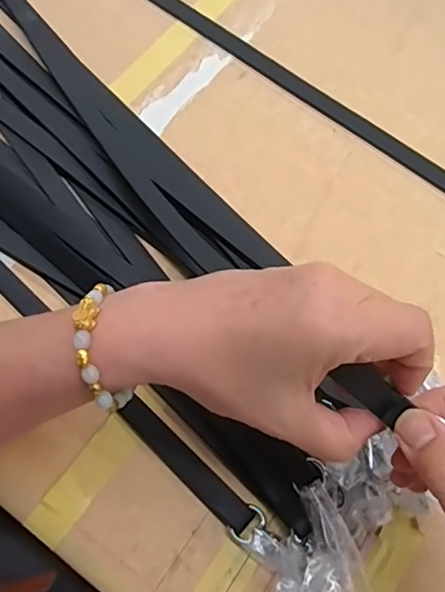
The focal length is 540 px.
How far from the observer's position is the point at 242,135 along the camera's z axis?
418mm

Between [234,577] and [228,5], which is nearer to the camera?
[234,577]

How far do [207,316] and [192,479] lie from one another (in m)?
0.143

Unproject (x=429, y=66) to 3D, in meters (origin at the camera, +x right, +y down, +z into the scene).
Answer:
(0.173, -0.191, 0.440)

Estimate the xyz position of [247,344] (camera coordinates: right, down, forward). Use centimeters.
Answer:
(1.1, 2.0, 22.4)

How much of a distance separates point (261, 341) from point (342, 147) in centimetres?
24.8

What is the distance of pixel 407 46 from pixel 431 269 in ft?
0.663

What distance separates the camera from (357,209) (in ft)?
1.310

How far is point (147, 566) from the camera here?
317 mm

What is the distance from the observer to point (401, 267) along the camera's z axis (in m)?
0.383

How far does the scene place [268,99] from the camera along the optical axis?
0.428 m

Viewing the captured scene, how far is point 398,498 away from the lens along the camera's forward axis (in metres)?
0.320

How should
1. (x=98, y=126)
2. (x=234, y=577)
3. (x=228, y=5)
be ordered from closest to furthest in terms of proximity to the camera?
1. (x=234, y=577)
2. (x=98, y=126)
3. (x=228, y=5)

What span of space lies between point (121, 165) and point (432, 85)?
0.262m

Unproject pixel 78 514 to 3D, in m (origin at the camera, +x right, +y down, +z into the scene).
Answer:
(-0.085, 0.130, 0.325)

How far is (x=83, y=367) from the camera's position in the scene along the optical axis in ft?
0.805

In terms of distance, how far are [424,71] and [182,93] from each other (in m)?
0.200

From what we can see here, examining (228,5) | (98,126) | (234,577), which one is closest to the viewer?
(234,577)

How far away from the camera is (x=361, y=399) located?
0.274 m

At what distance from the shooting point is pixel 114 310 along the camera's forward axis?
10.12 inches

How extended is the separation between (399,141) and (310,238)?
0.383 ft

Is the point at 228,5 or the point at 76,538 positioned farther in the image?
the point at 228,5
